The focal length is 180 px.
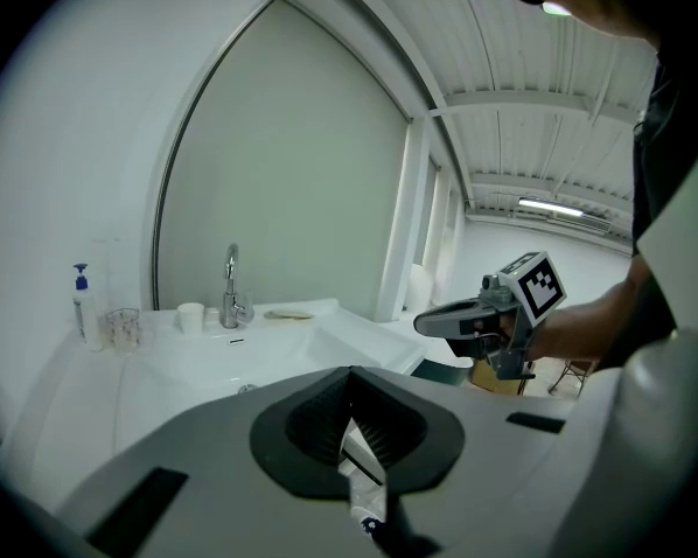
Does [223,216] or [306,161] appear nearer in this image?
[223,216]

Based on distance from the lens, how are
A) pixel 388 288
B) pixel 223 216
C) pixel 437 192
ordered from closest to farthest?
1. pixel 223 216
2. pixel 388 288
3. pixel 437 192

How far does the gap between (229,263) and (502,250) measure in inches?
190.61

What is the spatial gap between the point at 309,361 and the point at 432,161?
266.7 cm

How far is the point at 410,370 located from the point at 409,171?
164.7cm

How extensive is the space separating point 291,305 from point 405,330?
101.5 cm

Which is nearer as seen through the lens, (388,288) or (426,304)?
(388,288)

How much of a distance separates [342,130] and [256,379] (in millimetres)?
1311

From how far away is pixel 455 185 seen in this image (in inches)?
97.75

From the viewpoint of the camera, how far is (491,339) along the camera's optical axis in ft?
0.621

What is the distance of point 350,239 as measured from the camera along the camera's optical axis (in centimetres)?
116.4

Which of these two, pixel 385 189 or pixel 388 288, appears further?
pixel 388 288

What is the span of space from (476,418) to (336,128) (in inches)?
48.65

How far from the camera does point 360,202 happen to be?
1148 mm

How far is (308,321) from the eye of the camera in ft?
2.274

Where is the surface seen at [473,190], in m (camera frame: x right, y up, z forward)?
(2.447, 1.722, 2.846)

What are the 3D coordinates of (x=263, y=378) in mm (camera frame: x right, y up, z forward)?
(-265, -312, 476)

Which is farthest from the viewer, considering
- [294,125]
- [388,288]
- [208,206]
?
[388,288]

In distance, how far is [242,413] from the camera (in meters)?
0.051

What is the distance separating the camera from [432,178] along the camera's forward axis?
2094mm

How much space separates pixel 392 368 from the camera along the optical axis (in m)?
0.441

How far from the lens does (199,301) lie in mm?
561

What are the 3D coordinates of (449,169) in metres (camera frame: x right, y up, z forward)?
(1.437, 1.542, 2.073)
